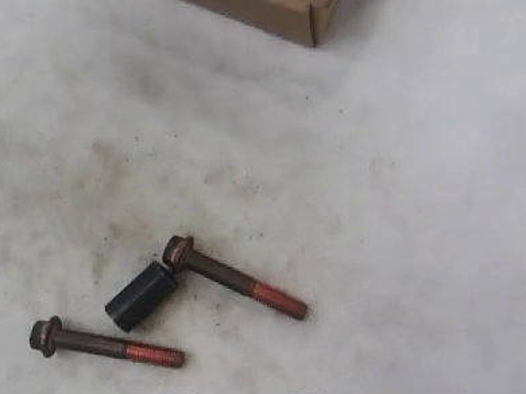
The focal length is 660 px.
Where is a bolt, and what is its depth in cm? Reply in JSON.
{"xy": [180, 254], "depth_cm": 31.4}
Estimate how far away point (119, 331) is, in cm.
32.9
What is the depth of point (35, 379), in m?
0.33
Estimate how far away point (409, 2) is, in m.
0.33
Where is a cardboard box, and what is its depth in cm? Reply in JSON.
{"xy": [290, 2], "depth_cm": 29.8}
